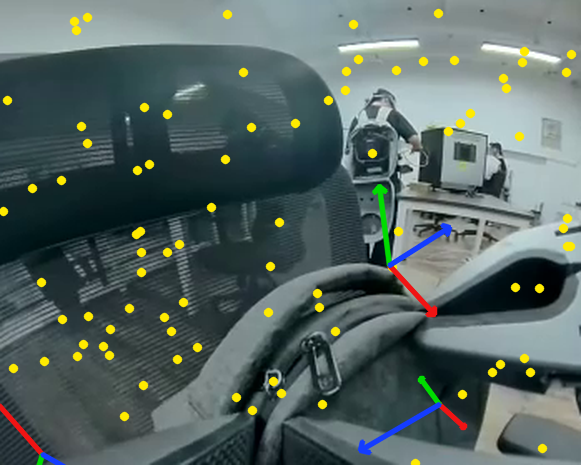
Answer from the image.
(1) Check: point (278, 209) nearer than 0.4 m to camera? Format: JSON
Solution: {"result": true}
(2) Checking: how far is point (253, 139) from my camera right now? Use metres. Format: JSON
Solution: {"result_m": 0.236}
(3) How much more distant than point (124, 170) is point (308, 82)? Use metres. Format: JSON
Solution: {"result_m": 0.069}
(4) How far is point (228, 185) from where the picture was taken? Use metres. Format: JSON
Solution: {"result_m": 0.236}
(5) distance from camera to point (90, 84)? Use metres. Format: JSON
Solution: {"result_m": 0.150}
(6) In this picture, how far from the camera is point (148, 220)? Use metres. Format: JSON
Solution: {"result_m": 0.204}
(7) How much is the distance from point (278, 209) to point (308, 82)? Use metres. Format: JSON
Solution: {"result_m": 0.135}
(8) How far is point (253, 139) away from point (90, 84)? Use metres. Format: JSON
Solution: {"result_m": 0.144}
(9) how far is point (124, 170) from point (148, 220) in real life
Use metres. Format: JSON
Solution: {"result_m": 0.049}
